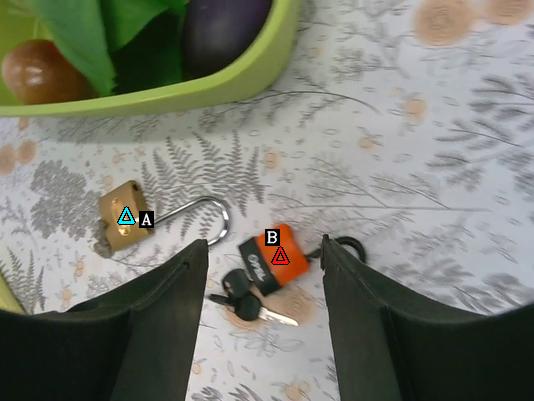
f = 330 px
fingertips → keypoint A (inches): 8.1
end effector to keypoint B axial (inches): 1.9
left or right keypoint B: right
